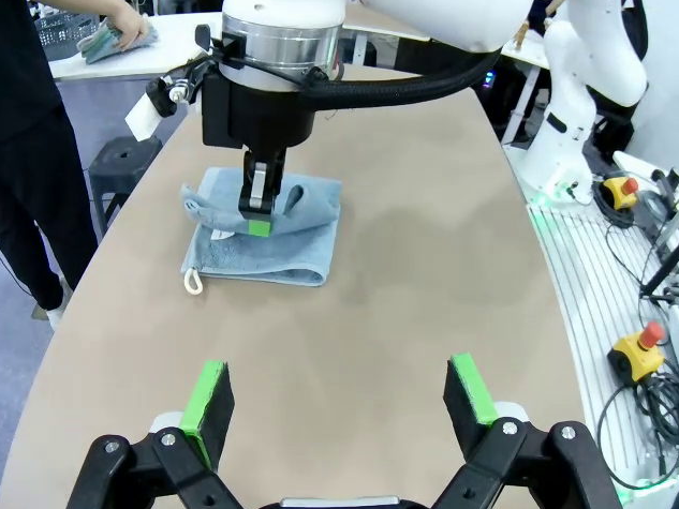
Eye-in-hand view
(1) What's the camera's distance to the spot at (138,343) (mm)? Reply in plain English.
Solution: The z-distance from the camera to the spot at (138,343) is 359 mm.
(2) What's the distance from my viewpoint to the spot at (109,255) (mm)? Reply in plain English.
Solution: The spot at (109,255) is at a depth of 428 mm.
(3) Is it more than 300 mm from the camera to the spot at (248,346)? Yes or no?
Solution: Yes.
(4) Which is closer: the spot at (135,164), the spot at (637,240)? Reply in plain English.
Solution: Depth-wise, of the spot at (135,164) and the spot at (637,240), the nearer is the spot at (637,240).
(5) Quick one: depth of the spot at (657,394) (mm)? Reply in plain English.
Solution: Looking through the camera, the spot at (657,394) is about 467 mm away.
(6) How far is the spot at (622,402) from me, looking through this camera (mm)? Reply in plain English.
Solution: Measured from the camera, the spot at (622,402) is 501 mm away.
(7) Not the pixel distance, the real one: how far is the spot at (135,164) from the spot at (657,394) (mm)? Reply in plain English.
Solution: Taking depth into account, the spot at (135,164) and the spot at (657,394) are 1642 mm apart.
